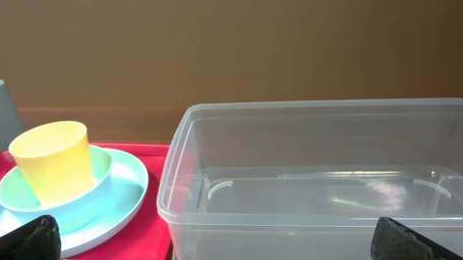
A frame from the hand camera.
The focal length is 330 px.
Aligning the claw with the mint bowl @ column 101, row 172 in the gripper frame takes 13 cm left and 15 cm down.
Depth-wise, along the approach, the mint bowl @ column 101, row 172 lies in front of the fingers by 24 cm.
